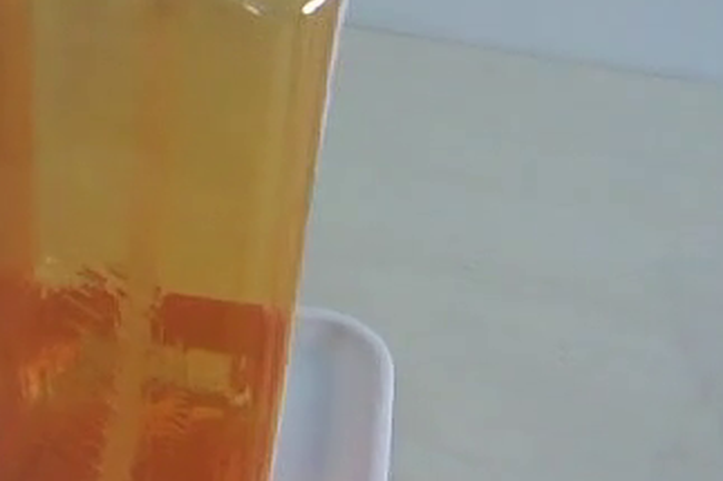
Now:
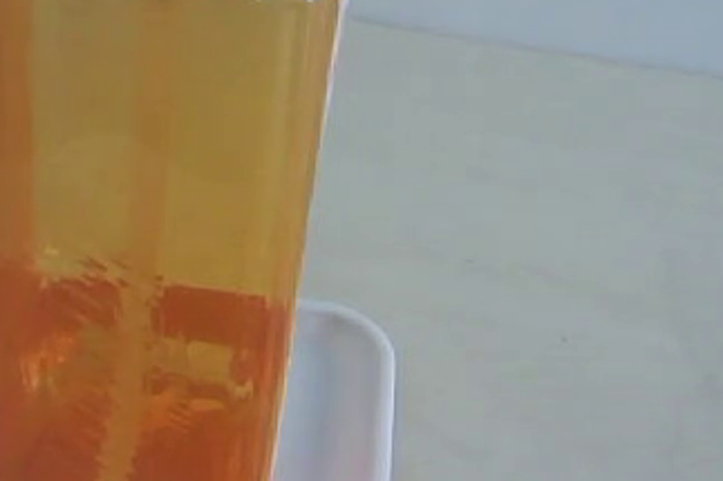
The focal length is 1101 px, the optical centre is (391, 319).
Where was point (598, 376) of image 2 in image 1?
[596, 385]
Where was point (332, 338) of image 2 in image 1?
[331, 347]
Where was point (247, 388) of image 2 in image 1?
[245, 396]
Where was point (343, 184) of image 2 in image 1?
[342, 193]
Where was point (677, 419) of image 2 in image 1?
[674, 427]
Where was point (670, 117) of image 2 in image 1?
[667, 126]
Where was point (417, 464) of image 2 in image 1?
[415, 472]
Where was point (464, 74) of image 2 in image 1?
[462, 83]
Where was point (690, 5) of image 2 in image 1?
[687, 15]
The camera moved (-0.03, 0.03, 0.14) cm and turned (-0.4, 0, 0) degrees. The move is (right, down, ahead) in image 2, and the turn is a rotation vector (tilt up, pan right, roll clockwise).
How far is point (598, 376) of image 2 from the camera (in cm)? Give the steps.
Same point in image 1: (596, 385)
Lens distortion: small
With the camera's turn undone = (596, 385) rotated by (0.4, 0, 0) degrees = (596, 377)
Shift in x = 596 - 598 = -2 px, too small to triangulate
Depth by eye: about 44.8 cm
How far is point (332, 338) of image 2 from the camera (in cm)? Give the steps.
Same point in image 1: (331, 347)
Lens distortion: small
With the camera's turn undone = (331, 347) rotated by (0.4, 0, 0) degrees = (331, 339)
Shift in x = 331 - 332 = -1 px, too small to triangulate
Depth by eye: about 43.7 cm
